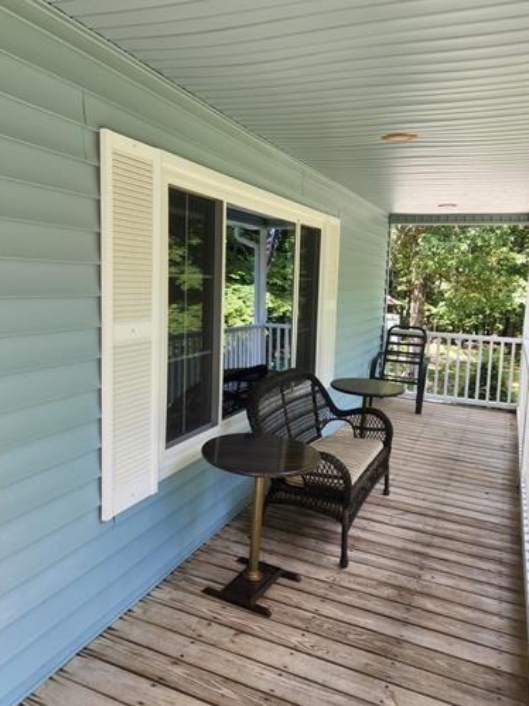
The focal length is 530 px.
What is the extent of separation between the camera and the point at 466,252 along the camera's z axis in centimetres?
1205

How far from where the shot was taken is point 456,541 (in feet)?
11.4

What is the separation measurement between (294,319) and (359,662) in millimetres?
2982

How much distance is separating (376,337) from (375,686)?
19.5 feet

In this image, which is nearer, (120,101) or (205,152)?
(120,101)

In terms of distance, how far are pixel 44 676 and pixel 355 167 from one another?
402 centimetres

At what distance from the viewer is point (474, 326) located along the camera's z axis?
44.1 feet

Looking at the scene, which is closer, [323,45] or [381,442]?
[323,45]

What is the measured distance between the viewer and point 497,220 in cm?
711

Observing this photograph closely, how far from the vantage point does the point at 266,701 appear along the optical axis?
208cm

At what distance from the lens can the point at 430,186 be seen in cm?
515

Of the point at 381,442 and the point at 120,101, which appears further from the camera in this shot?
the point at 381,442

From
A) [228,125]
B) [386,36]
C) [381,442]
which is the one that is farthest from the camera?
[381,442]

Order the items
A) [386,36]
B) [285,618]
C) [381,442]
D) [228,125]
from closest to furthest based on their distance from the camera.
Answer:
[386,36] < [285,618] < [228,125] < [381,442]

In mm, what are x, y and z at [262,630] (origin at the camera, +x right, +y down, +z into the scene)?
(-11, 1300, 2490)

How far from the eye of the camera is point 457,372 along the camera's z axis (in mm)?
7304

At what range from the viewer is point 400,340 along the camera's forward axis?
8.74 metres

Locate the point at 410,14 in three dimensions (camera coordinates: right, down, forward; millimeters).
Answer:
(496, -1147, 1772)

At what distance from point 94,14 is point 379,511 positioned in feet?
11.2

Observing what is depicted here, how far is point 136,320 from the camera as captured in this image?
241 cm

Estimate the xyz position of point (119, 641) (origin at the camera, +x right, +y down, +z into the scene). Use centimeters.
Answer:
(-65, 129, 237)

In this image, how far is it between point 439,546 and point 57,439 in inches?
98.2

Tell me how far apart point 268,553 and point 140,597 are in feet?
2.69
